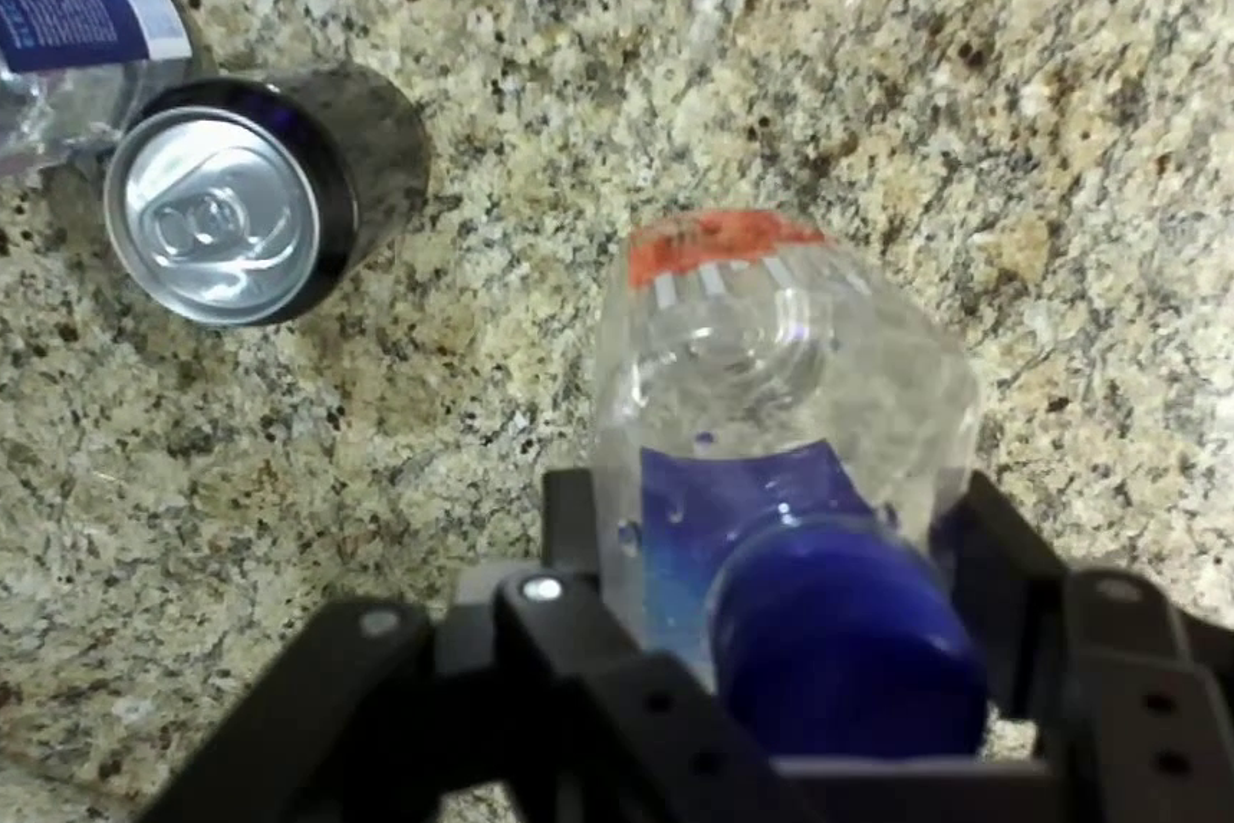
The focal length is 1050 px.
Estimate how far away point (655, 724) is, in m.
0.09
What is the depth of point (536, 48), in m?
0.36
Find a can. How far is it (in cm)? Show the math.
Pixel: (269, 167)
Endpoints: (256, 79), (280, 322)
Apparent span = sqrt((280 - 256)**2 + (322 - 79)**2) = 244 px
True span ~ 6.0 cm
Distance from the camera = focal length * true span / apparent span = 1050 * 6.0 / 244 = 25.8 cm
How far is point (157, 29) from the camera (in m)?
0.32
